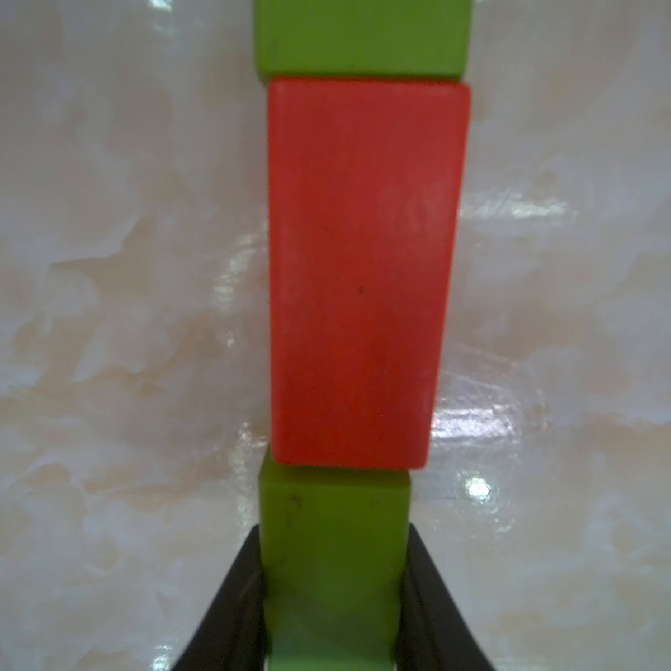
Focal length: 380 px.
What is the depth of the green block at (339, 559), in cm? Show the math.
Actual size ≈ 2.9 cm
Opposite edges: (260, 559), (406, 559)
Size in pixels = 406 − 260 = 146 px
Depth = focal length × actual size ÷ size in pixels = 380 × 2.9 ÷ 146 = 7.5 cm
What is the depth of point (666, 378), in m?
0.095
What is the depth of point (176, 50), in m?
0.077
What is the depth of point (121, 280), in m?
0.091
